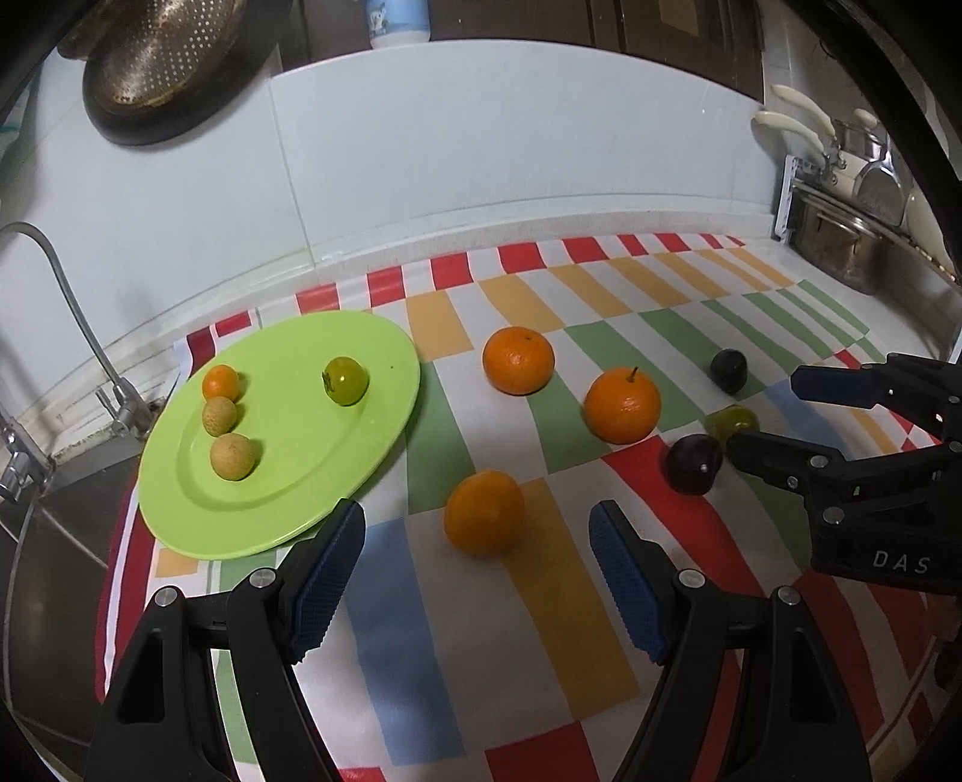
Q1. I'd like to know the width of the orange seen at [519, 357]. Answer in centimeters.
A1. 4.1 centimeters

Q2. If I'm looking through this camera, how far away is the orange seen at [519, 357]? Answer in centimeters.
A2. 19.9 centimeters

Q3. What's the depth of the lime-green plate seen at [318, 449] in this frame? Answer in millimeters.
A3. 196 millimeters

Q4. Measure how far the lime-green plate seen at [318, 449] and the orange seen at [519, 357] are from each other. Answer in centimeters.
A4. 12.4 centimeters

